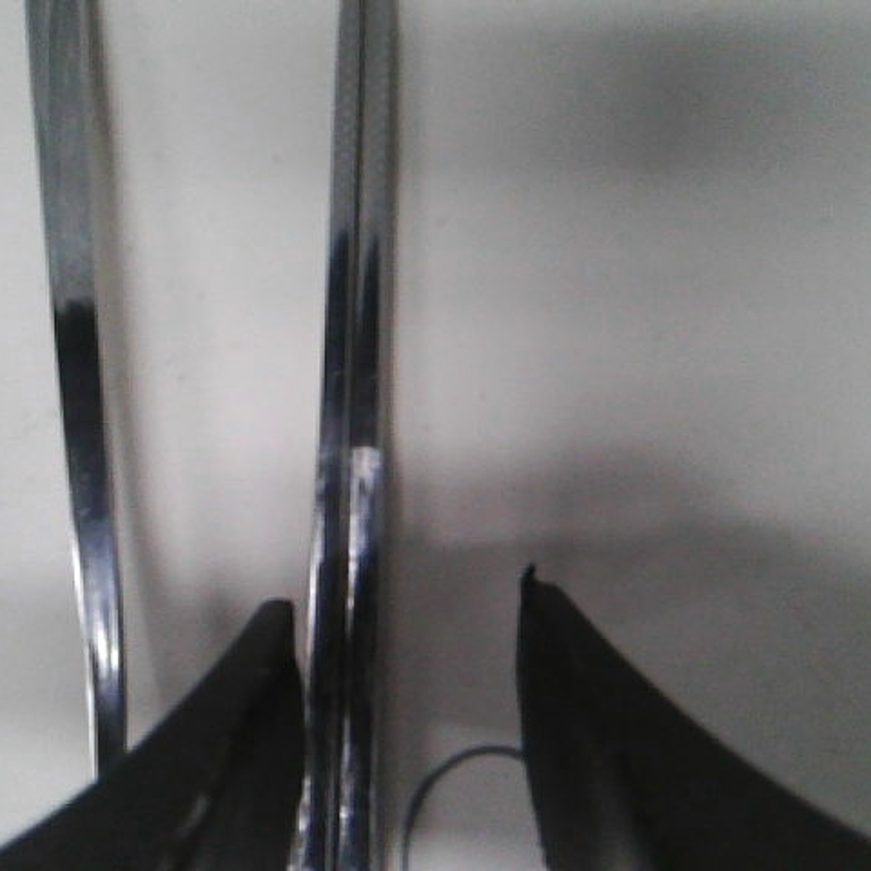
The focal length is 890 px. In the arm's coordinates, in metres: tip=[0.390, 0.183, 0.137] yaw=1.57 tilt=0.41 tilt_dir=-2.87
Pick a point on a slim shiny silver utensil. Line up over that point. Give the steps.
Slim shiny silver utensil: pixel (336, 821)
Going straight down, the gripper lands at: (430, 630)
Gap right in the image ~ -0.015 m
Gap up in the image ~ -0.029 m
Image right, in the arm's axes = (cos(yaw), sin(yaw)) = (cos(1.57), sin(1.57)) = (0.001, 1.000)
Image up, in the arm's axes = (-sin(yaw), cos(yaw)) = (-1.000, 0.001)
Move = gap right * image right + gap up * image up = -0.015 * (0.001, 1.000) + (-0.029) * (-1.000, 0.001) = (0.029, -0.015) m
New position = tip + move = (0.390, 0.183) + (0.029, -0.015) = (0.419, 0.168) m
Distance to move = sqrt(0.029**2 + (-0.015)**2) = 0.033 m
Lined up to begin with (within 0.02 m)? 0.033 >= 0.02, so no
